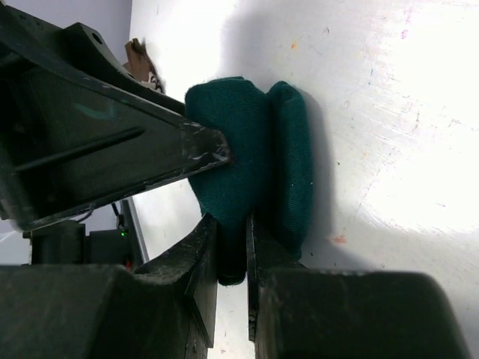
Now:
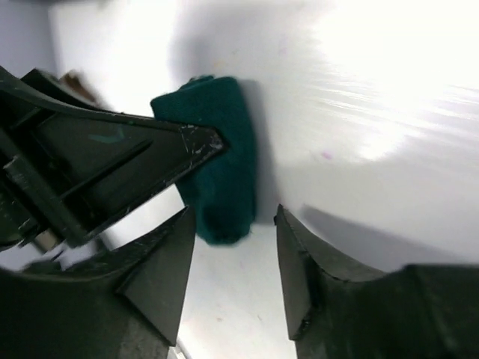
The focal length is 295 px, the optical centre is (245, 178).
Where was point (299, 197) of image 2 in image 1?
[369, 251]
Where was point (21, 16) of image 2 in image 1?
out of view
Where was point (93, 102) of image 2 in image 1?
[147, 73]
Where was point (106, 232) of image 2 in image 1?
[131, 208]
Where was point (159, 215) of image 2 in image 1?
[184, 209]
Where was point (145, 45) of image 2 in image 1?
[211, 18]
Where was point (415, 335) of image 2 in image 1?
on the gripper
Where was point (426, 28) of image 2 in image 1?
out of view
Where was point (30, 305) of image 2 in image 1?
on the gripper
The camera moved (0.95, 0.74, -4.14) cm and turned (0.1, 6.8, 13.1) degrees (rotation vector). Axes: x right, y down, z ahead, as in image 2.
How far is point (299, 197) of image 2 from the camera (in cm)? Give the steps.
In image 1: (369, 251)
Lens distortion: small
Without the rotation = (369, 251) rotated by (-0.1, -6.8, -13.1) degrees = (342, 224)
Parallax in x = 342 − 299 = 43 px
Pixels from centre = 342 − 245 = 97 px
Depth = (focal length × move right − pixels from centre × move ahead) ÷ parallax = (295 × 0.95 − 97 × (-4.14)) ÷ 43 = (280.25 − (-401.58)) ÷ 43 = 681.83 ÷ 43 = 15.9 cm
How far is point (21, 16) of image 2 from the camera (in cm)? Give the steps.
In image 1: out of view, so can't triangulate
Depth by eye ≈ 53.7 cm
